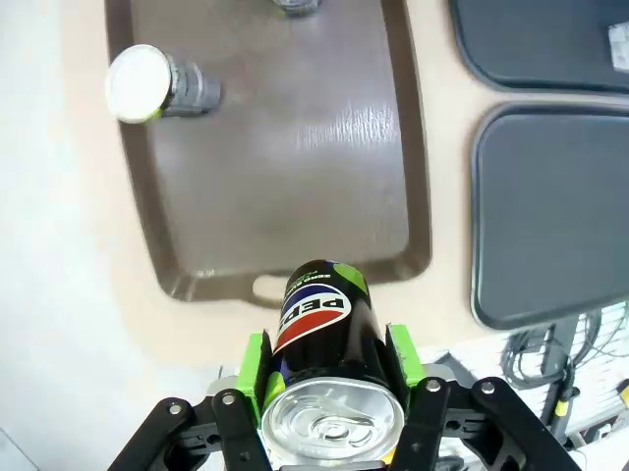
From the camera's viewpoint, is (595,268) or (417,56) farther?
(595,268)

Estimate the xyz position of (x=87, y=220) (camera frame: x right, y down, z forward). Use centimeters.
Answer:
(-27.2, -2.4, 36.7)

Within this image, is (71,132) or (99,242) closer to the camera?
(71,132)

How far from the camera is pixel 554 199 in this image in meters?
0.33

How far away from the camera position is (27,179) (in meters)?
0.35

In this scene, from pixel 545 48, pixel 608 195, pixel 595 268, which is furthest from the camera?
pixel 595 268

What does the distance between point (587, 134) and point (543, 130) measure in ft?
0.21

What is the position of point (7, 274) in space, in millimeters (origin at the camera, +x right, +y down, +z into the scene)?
(-490, 54, 414)

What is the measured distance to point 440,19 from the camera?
27.9cm

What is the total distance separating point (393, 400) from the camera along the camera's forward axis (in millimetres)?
121

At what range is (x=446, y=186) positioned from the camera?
1.101 ft

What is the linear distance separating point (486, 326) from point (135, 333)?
0.44 meters

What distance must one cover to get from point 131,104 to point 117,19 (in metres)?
0.17

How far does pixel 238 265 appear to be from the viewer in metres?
0.37

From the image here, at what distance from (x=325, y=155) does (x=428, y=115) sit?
4.20 inches

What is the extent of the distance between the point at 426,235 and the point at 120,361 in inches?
17.45

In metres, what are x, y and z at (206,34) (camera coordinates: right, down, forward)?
(-0.103, -0.197, 0.292)

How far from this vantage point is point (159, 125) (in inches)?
12.73

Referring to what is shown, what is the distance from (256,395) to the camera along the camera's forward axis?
126 mm

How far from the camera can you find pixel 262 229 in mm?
357

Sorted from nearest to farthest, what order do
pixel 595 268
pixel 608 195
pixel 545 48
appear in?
pixel 545 48
pixel 608 195
pixel 595 268

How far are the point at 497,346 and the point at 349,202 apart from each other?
444 millimetres

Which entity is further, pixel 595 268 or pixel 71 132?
pixel 595 268
